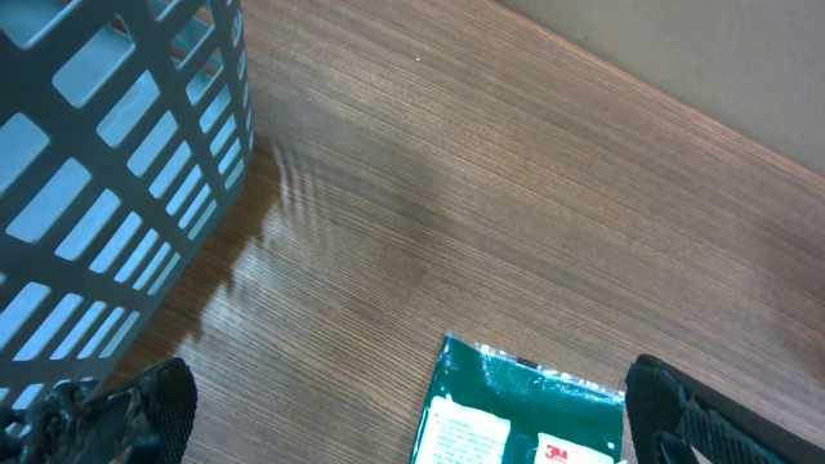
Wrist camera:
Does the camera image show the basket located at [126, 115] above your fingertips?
Yes.
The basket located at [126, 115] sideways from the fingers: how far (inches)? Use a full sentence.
Taken left-right from the claw, the basket located at [126, 115] is located 3.7 inches left.
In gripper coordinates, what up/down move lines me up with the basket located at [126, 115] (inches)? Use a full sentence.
The gripper's vertical error to the basket located at [126, 115], expressed in its own frame, is 1.8 inches up.
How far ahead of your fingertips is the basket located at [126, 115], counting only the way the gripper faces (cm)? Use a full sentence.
In the pointing direction, the distance still to close between the jaws and the basket located at [126, 115] is 7.0 centimeters.
